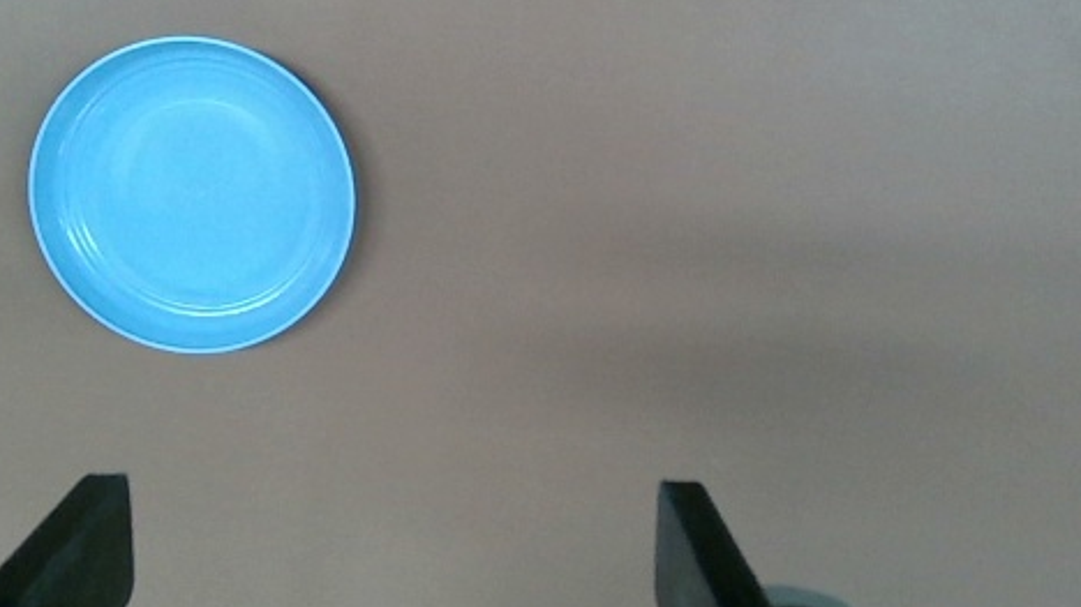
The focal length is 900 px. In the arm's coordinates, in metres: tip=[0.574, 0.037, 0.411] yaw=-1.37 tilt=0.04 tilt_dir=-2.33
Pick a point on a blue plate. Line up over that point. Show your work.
Blue plate: pixel (190, 169)
Spot straight below the gripper: (421, 167)
Offset right in the picture ≈ -0.146 m
Offset up in the picture ≈ 0.003 m
Picture right, in the arm's axes = (cos(yaw), sin(yaw)) = (cos(-1.37), sin(-1.37)) = (0.199, -0.980)
Picture up, in the arm's axes = (-sin(yaw), cos(yaw)) = (0.980, 0.199)
Move = offset right * picture right + offset up * picture up = -0.146 * (0.199, -0.980) + 0.003 * (0.980, 0.199) = (-0.026, 0.144) m
Target = tip + move = (0.574, 0.037) + (-0.026, 0.144) = (0.548, 0.181) m
Length of the move = sqrt((-0.026)^2 + 0.144^2) = 0.146 m
Lined up before moving (within 0.02 m)? 0.146 >= 0.02, so no
